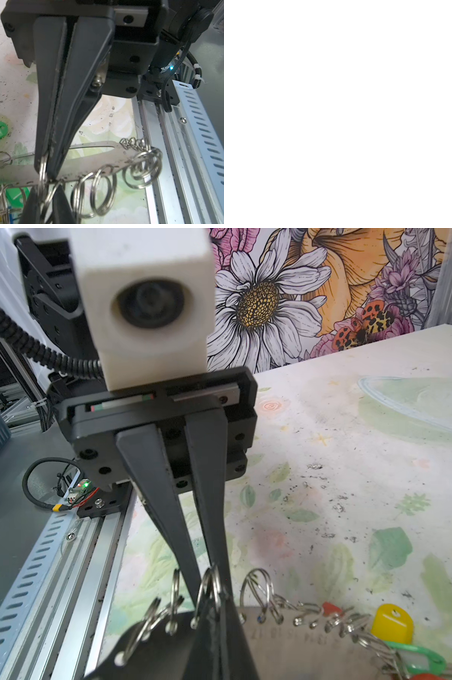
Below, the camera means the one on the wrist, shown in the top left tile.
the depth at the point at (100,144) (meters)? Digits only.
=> 0.260
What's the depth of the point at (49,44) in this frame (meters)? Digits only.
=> 0.092
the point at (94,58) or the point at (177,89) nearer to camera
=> point at (94,58)
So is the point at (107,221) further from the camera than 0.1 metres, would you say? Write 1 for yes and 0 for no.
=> 1
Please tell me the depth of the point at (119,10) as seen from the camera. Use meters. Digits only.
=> 0.109
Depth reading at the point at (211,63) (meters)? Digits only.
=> 0.504
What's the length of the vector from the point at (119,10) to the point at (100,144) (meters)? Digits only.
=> 0.180
